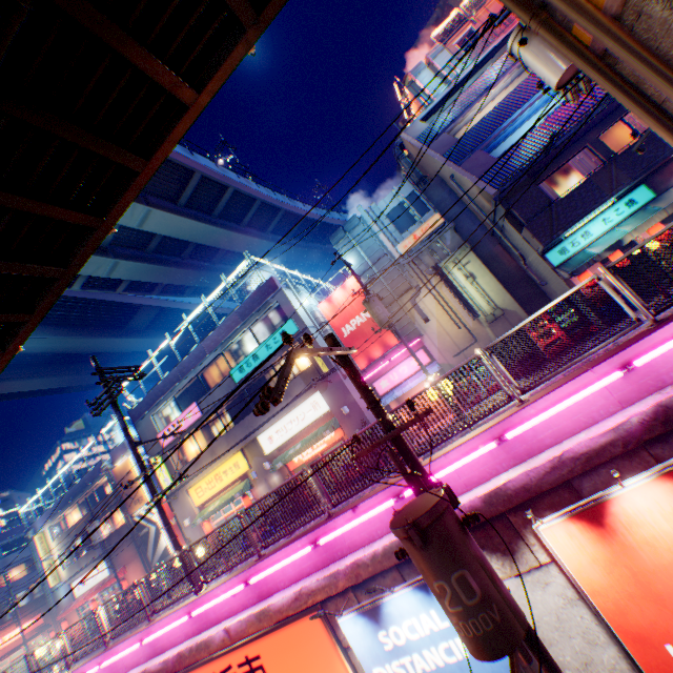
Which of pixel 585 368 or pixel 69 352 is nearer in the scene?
pixel 585 368

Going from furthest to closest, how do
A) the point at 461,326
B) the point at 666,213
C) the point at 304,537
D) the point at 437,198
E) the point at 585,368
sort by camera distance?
1. the point at 437,198
2. the point at 461,326
3. the point at 666,213
4. the point at 304,537
5. the point at 585,368

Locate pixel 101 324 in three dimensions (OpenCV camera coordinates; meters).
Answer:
(-24.86, -1.28, 35.59)

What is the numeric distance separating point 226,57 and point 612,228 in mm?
15824

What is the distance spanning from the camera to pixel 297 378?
66.1 feet

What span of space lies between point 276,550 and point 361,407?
10.7 metres

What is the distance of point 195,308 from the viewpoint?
1714 inches

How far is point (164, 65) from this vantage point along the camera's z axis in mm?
6105

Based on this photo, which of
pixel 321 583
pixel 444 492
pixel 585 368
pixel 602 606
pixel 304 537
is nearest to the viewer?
pixel 444 492

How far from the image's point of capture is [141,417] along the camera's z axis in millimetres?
25406

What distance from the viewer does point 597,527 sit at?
16.1ft

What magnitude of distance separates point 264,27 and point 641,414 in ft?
30.4

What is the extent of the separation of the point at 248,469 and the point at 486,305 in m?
17.4

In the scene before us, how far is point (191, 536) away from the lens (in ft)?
76.2

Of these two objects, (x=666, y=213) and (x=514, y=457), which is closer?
(x=514, y=457)

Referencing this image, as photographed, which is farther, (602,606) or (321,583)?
(321,583)

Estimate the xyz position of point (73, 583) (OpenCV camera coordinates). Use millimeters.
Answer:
(-25857, 24206, 33031)

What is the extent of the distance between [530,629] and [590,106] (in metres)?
18.3

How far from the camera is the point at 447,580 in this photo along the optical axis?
12.7 ft

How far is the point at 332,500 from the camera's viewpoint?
26.9 feet

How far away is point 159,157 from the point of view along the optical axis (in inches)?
284

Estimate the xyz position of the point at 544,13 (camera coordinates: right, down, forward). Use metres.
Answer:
(2.84, -4.42, 4.60)

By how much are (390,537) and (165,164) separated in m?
27.3
